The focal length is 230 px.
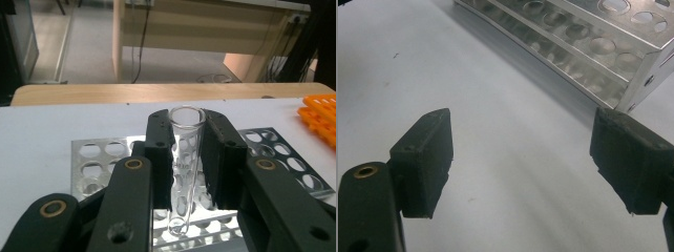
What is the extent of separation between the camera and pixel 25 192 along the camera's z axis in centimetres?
24.8

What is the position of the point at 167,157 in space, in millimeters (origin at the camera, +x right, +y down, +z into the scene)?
(0, 11, 82)

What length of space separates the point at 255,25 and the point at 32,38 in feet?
5.291

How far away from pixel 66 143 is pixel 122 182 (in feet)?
0.919

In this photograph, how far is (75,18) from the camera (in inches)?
111.71

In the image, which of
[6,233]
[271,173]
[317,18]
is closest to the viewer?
[271,173]

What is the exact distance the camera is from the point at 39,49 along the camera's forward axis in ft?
6.541

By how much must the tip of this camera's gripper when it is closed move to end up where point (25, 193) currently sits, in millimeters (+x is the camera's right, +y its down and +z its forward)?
(-164, 68, 133)

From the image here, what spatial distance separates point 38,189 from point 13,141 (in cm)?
9.3

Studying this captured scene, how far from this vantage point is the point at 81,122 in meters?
0.351

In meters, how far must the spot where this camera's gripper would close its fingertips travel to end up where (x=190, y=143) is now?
0.013

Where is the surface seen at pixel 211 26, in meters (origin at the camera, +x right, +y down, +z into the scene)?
(0.280, -0.639, 1.471)

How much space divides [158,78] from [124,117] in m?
1.553

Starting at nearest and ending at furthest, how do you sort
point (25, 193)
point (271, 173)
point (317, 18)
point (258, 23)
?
point (271, 173), point (25, 193), point (317, 18), point (258, 23)

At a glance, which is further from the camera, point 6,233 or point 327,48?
point 327,48

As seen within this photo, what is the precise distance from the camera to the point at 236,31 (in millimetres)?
1530

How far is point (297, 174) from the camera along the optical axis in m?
0.235

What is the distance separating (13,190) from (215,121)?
0.254 m

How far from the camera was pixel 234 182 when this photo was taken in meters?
0.084

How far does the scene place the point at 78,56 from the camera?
2010 mm

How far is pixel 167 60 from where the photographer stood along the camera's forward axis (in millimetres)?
2213

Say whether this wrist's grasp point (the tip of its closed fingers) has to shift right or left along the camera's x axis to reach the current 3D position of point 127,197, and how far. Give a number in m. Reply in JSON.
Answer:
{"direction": "left", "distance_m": 0.017}

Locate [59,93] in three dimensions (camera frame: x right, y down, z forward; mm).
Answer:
(-210, -64, 433)

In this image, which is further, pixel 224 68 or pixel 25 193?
pixel 224 68

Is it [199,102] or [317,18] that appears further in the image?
[317,18]

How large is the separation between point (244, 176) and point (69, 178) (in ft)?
0.807

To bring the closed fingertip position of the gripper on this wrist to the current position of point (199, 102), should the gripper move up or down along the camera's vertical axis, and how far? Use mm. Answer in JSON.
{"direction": "up", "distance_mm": 54}
